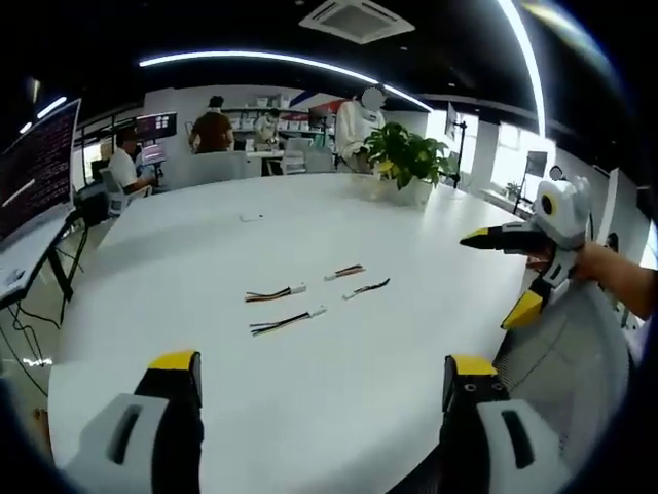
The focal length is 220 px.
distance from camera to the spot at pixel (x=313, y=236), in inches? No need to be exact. About 19 in.
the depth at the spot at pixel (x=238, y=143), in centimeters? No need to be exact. About 433 cm.
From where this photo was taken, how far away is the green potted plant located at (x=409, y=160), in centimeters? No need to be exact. About 72 cm.
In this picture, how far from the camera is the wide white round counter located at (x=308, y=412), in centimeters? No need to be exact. About 16 cm.
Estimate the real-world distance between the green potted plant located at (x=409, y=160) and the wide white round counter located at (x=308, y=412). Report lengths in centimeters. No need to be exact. About 82 cm.
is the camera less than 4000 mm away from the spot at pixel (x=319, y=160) Yes.
